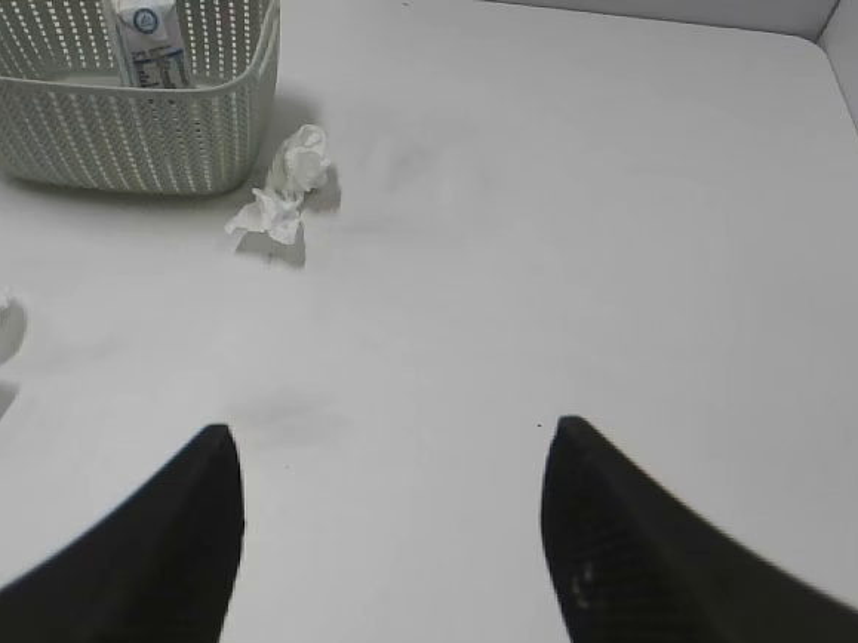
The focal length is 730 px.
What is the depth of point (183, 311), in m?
0.421
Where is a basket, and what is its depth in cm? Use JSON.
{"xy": [107, 126], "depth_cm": 41.7}
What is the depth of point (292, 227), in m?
0.449
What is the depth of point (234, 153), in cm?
44.8
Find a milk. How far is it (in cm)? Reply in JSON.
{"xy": [151, 40], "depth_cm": 48.4}
